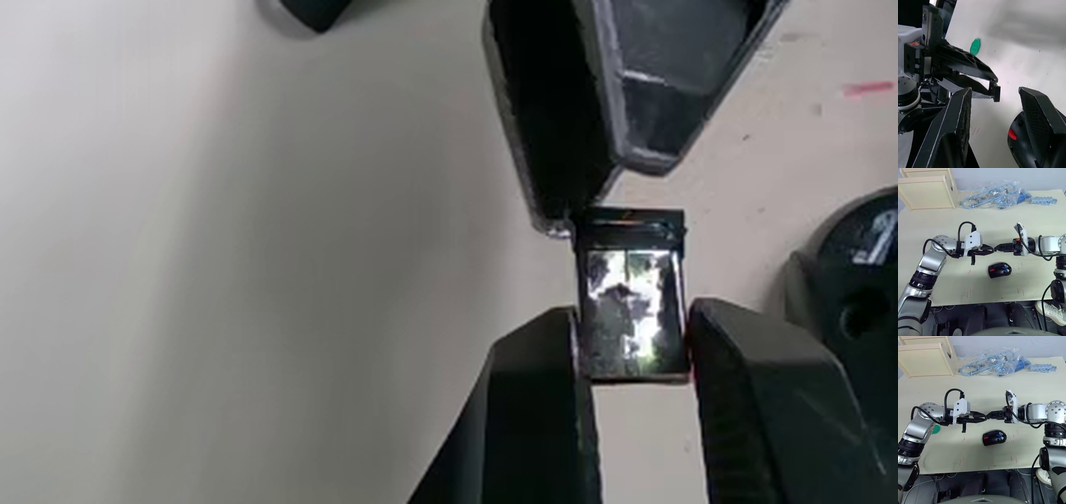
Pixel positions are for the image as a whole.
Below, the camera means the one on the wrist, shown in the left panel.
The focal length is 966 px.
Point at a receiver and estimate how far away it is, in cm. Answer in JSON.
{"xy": [631, 293], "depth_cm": 10.1}
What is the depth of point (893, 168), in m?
0.22
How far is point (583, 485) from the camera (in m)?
0.07
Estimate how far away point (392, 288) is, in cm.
23.2
